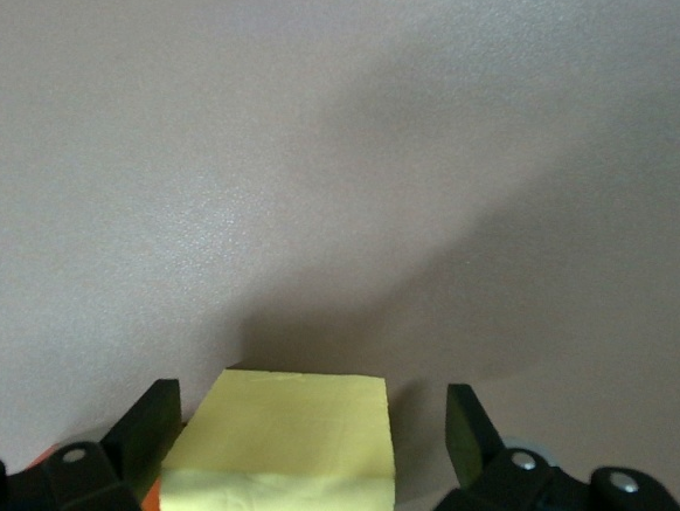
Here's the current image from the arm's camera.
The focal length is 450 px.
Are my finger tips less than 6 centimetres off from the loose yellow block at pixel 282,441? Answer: yes
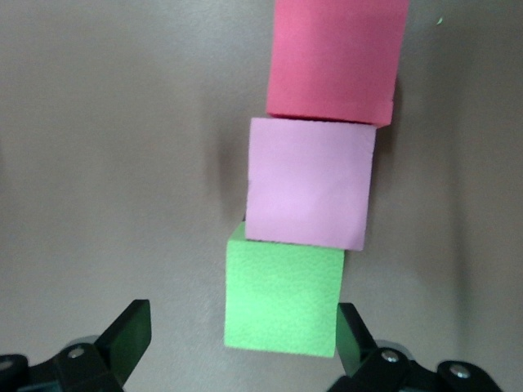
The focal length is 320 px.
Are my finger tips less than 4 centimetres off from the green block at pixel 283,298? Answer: yes
